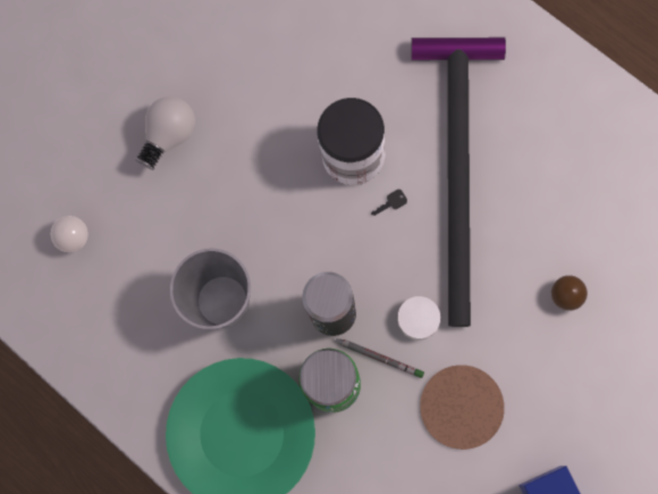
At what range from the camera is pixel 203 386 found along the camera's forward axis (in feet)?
4.26

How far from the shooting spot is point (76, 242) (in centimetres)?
131.8

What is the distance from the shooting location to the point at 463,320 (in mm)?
1287

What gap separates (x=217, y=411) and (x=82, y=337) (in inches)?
7.18

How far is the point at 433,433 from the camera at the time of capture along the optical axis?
1.29 meters

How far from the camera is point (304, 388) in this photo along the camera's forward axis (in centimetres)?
119.3

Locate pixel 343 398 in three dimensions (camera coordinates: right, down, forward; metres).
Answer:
(0.015, 0.156, 1.189)

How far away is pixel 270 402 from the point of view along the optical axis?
1.30 metres

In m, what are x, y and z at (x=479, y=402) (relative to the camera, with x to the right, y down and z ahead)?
(0.168, 0.174, 1.290)

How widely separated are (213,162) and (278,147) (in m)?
0.08

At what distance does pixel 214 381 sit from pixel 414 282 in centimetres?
25.5

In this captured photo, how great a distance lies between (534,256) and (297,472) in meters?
0.36

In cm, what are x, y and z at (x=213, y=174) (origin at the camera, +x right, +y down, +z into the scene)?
(-13.7, -8.6, 136.0)

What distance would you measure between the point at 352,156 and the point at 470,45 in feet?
0.73

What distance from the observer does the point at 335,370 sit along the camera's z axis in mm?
1194

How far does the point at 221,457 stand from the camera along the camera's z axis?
1.29 metres

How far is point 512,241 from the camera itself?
4.352ft
